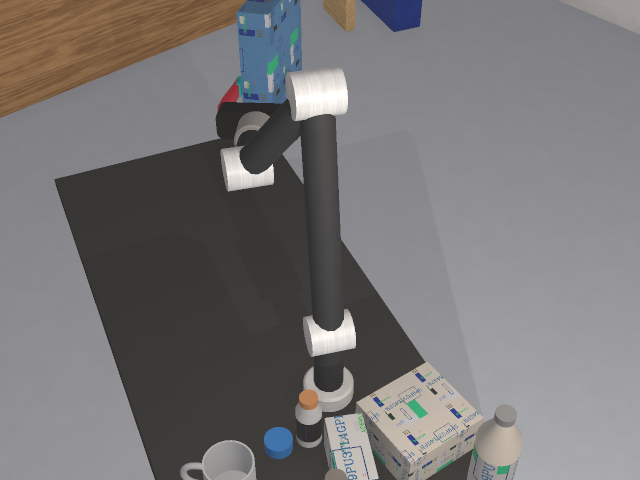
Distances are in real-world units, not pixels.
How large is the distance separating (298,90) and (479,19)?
2925 mm

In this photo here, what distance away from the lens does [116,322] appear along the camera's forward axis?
5.130 feet

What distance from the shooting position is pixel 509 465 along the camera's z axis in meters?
1.204

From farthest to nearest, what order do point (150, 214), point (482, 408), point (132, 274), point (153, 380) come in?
1. point (482, 408)
2. point (150, 214)
3. point (132, 274)
4. point (153, 380)

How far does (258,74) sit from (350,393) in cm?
57.3

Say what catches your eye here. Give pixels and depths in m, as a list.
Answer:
- box (419, 424): 1.304 m

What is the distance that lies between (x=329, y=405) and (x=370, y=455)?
5.98 inches

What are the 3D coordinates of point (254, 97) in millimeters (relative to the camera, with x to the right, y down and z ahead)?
(-117, -255, 1502)

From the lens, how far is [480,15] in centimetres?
383.6

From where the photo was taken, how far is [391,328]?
155.4 cm

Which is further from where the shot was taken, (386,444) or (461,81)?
(461,81)

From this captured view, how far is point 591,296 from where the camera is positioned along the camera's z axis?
2.521 meters

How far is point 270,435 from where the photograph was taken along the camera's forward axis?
1354 millimetres

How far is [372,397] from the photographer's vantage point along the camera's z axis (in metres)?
1.342

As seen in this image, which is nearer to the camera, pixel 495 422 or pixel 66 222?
pixel 495 422

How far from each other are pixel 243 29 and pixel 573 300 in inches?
58.98

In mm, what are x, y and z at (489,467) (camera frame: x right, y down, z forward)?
(244, 327, 1210)

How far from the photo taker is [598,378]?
2.292m
